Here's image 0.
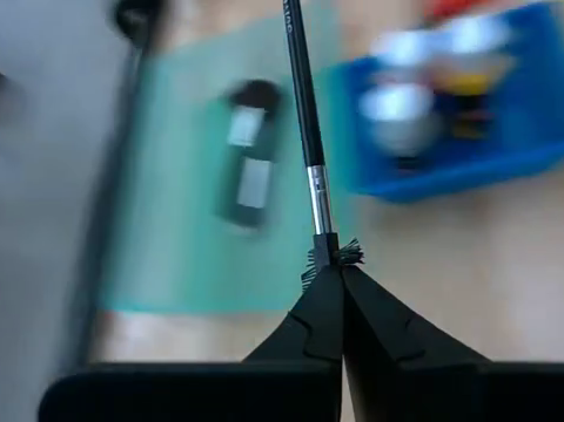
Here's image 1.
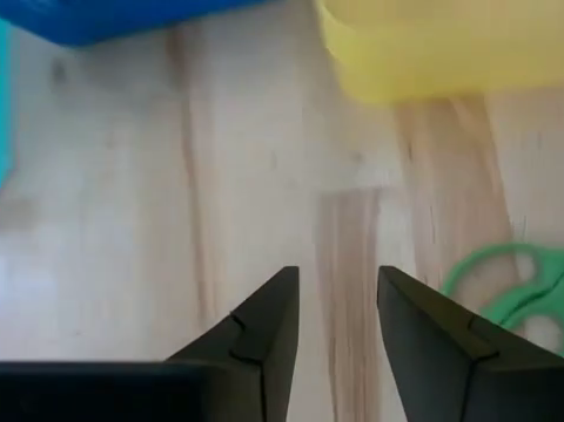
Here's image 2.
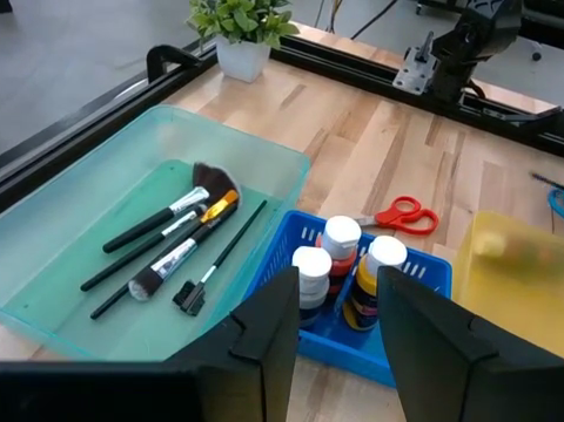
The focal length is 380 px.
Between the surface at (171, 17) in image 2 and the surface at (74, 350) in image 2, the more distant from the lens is the surface at (171, 17) in image 2.
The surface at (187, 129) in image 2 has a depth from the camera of 43.1cm.
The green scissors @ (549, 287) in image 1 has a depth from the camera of 15.6cm.
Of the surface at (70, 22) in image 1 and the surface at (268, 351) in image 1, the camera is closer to the surface at (268, 351) in image 1.
